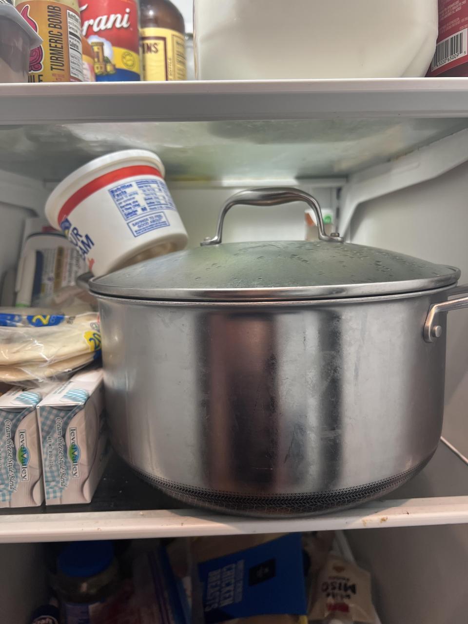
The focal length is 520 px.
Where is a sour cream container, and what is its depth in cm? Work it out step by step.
Position in the image: (118, 211)
Edge pixels: (47, 202), (180, 218)
Span in pixels = sqrt((180 - 47)**2 + (218 - 202)**2) = 134 px
Actual span ~ 12.7 cm
Depth = focal length * actual span / span in pixels = 520 * 12.7 / 134 = 49.3 cm
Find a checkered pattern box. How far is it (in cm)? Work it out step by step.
Position in the image: (73, 438)
Edge pixels: (67, 503), (81, 372)
Span in pixels = sqrt((81 - 67)**2 + (503 - 372)**2) = 132 px
Actual span ~ 9.9 cm
Depth = focal length * actual span / span in pixels = 520 * 9.9 / 132 = 39.0 cm
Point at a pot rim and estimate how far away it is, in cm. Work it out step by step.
Position in the image: (273, 302)
Edge pixels: (98, 300), (455, 287)
Span in pixels = sqrt((455 - 98)**2 + (300 - 287)**2) = 357 px
Actual span ~ 22.3 cm
Depth = focal length * actual span / span in pixels = 520 * 22.3 / 357 = 32.5 cm
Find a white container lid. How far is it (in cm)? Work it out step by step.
Position in the image: (91, 175)
Edge pixels: (47, 202), (148, 151)
Span in pixels = sqrt((148 - 47)**2 + (202 - 151)**2) = 113 px
Actual span ~ 10.6 cm
Depth = focal length * actual span / span in pixels = 520 * 10.6 / 113 = 48.8 cm
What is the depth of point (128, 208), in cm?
48.4
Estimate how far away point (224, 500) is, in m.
0.350
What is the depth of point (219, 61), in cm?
37.5
